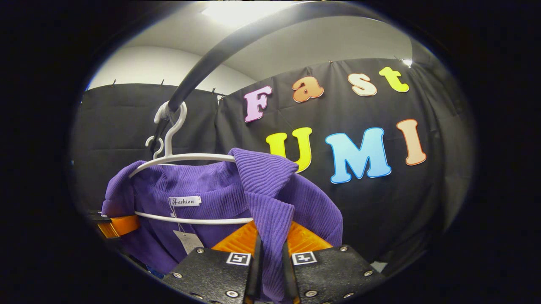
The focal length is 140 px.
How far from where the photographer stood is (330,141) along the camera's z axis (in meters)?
0.775

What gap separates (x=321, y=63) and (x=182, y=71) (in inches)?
66.03

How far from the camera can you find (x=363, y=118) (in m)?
0.670

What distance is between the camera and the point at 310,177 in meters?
0.827

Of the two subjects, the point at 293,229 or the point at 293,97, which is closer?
the point at 293,229

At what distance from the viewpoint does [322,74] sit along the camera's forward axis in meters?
0.826

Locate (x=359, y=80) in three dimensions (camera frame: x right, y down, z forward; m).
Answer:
(0.632, -0.608, 0.679)

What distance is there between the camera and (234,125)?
1.207m

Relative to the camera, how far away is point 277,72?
250.8 centimetres

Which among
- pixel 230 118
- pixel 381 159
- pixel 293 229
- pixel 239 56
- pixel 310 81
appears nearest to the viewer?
pixel 293 229

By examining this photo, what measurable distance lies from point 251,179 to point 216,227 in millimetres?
107

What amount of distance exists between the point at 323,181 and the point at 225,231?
2.435 feet

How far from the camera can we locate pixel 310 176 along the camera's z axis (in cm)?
82.5

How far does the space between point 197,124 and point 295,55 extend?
7.540 feet

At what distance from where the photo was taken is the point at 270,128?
1.010 m

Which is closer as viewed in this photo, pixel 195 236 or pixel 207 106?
pixel 195 236

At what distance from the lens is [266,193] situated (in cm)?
11.8

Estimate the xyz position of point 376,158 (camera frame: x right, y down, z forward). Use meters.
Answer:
(0.611, 0.020, 0.616)

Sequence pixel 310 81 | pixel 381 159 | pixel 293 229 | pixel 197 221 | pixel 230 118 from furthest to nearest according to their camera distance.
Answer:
pixel 230 118 > pixel 310 81 > pixel 381 159 > pixel 197 221 > pixel 293 229

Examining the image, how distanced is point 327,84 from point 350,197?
2.918ft

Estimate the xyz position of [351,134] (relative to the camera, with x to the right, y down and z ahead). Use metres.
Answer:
(0.482, -0.138, 0.710)

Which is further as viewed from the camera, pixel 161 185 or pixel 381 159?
pixel 381 159

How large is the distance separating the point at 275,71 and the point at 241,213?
3.190m
